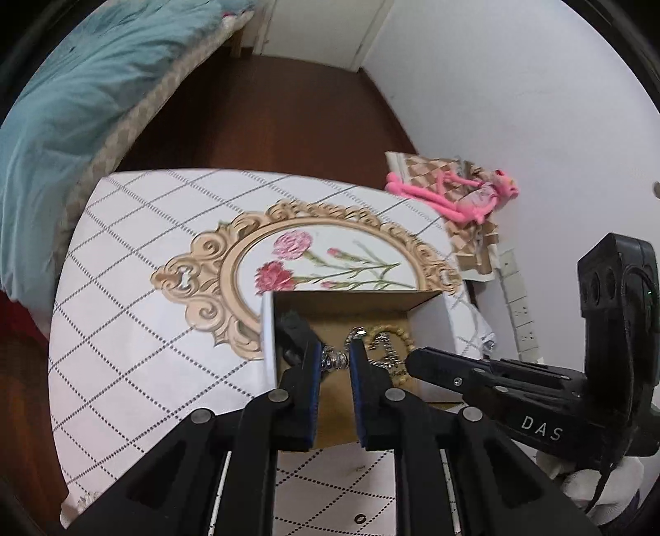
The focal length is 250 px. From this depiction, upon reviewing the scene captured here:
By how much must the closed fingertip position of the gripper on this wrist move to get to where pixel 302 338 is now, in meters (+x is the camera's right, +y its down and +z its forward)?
(-0.023, 0.011, 0.066)

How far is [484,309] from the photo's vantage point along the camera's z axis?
842 millimetres

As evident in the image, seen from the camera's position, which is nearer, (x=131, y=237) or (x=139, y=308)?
(x=139, y=308)

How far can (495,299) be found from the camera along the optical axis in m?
0.793

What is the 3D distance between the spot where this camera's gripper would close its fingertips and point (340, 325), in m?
0.138

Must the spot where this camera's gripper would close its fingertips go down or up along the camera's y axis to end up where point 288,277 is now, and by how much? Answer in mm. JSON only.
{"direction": "up", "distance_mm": 38}

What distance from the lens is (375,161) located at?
1.163 m

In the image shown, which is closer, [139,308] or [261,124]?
[139,308]

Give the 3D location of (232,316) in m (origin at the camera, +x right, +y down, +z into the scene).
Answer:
(-0.099, 0.035, 0.237)

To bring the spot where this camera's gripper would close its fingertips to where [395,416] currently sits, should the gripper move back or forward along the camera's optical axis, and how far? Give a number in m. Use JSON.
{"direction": "back", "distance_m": 0.057}

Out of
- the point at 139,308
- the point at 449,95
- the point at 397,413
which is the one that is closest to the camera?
the point at 397,413

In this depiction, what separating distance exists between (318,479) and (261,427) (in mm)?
202

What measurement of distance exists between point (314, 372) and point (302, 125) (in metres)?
1.304

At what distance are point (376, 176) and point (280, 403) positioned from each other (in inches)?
46.73

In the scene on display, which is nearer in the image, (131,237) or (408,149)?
(131,237)

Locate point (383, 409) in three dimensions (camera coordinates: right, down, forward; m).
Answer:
(0.017, 0.043, 0.077)

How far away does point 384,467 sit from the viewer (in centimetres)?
21.9

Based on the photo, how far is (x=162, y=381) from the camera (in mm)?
187

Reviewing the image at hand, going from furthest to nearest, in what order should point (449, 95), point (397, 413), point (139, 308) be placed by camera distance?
point (449, 95), point (139, 308), point (397, 413)

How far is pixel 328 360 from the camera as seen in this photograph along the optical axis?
0.680ft

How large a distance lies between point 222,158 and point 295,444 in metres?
1.056

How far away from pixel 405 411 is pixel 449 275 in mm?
330

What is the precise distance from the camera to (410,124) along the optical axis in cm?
121.3

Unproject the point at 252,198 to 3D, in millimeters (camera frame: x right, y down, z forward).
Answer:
(-101, -104, 298)

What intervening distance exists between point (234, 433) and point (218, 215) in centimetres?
26.4

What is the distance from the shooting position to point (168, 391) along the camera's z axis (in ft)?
0.607

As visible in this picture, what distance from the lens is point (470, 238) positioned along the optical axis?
2.614 ft
